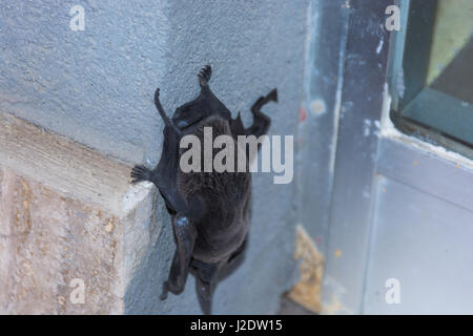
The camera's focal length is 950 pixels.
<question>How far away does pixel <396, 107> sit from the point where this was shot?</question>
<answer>~18.5 inches.</answer>
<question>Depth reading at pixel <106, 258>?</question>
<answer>~16.9 inches.</answer>
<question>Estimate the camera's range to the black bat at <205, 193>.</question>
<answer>~16.6 inches.</answer>
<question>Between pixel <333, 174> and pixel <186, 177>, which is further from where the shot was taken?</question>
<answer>Pixel <333, 174>.</answer>
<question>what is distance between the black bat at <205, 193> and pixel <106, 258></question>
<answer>~2.2 inches.</answer>
